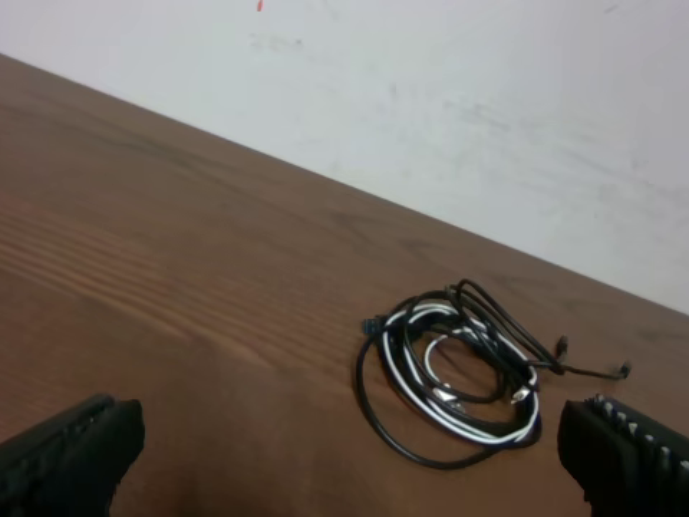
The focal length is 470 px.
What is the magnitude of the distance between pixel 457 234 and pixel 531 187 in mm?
111

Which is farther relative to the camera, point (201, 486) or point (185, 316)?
point (185, 316)

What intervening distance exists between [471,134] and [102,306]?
447 mm

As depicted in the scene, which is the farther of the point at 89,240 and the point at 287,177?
the point at 287,177

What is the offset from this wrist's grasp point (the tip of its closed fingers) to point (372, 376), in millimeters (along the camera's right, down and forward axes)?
(20, 54, 252)

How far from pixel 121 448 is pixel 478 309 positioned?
36.7 centimetres

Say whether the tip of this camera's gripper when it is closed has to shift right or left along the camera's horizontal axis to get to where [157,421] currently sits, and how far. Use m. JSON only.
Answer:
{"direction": "left", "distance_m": 0.106}

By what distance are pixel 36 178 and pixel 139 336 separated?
209 millimetres

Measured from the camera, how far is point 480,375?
1.276 feet

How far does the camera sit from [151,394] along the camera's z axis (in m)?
0.28

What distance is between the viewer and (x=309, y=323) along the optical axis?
374mm

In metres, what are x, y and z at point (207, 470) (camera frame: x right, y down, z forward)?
(-0.073, 0.113, 0.250)

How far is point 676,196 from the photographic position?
56.8cm

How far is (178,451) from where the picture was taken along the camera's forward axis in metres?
0.25

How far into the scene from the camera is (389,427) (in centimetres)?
31.3

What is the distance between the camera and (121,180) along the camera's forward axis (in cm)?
45.4

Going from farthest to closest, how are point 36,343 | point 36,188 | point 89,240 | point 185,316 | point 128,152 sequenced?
point 128,152 → point 36,188 → point 89,240 → point 185,316 → point 36,343

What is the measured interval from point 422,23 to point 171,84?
318 mm

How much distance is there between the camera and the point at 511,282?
552 mm

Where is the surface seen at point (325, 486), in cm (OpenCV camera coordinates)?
(-1.1, 12.9, 26.3)

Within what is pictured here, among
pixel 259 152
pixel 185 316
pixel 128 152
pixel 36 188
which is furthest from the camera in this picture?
pixel 259 152

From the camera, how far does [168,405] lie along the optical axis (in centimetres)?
27.4

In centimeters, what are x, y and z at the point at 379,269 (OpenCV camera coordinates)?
(3.6, 1.1, 47.5)

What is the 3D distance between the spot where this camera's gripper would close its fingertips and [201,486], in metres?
0.18

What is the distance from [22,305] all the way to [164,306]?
85 millimetres

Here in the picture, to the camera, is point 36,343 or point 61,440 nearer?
point 61,440

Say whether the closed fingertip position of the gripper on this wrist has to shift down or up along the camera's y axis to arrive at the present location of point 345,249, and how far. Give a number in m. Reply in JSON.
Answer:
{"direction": "up", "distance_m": 0.043}
